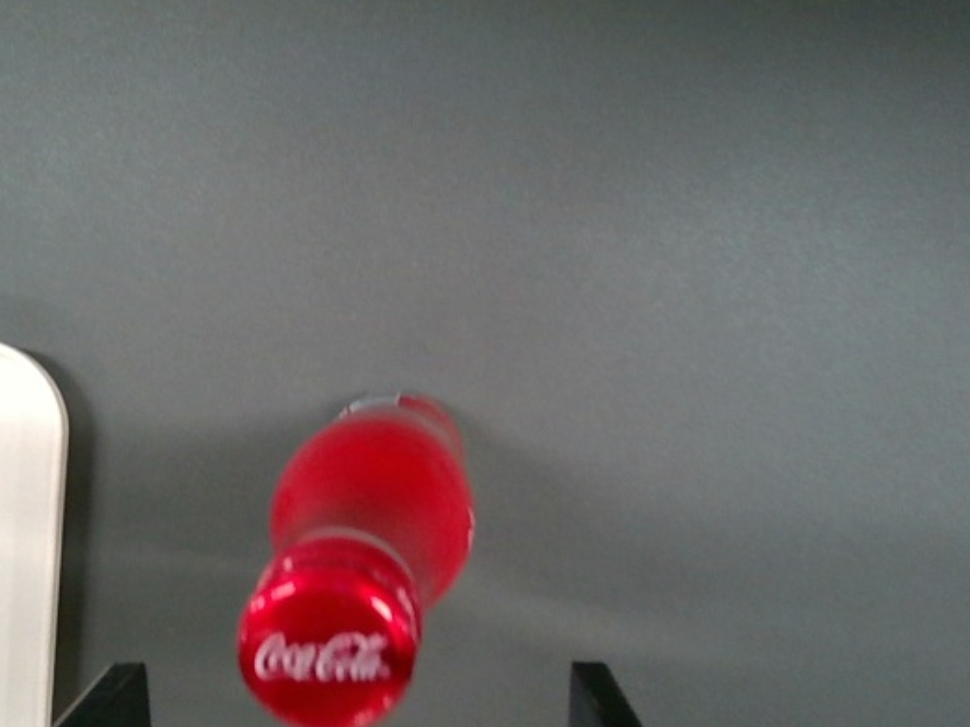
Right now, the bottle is 0.038 m from the gripper tips.
